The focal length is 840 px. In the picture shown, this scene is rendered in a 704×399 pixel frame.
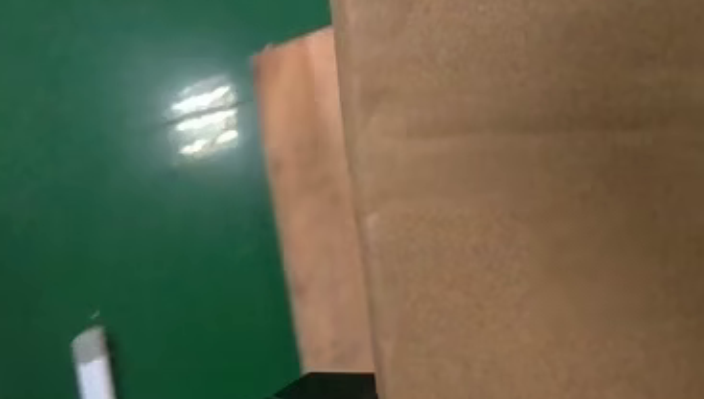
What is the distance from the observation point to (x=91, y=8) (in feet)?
2.758

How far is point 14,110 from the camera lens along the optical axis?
2.865ft

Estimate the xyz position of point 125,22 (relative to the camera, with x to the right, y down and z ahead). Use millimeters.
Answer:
(-200, -157, 825)

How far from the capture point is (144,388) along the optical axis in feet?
2.650

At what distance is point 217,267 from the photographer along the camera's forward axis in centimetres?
78.0

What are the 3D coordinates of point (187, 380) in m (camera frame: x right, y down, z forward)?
(-0.150, 0.169, 0.789)

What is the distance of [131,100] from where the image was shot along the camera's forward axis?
0.821 m

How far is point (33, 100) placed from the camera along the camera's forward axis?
2.838ft

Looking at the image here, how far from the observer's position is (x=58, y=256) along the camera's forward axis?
0.850m

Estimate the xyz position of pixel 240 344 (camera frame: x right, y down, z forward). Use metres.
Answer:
(-0.098, 0.132, 0.768)

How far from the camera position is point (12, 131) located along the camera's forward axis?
874mm

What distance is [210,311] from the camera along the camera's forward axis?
2.565 feet

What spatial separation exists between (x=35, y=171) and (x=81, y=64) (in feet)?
0.371
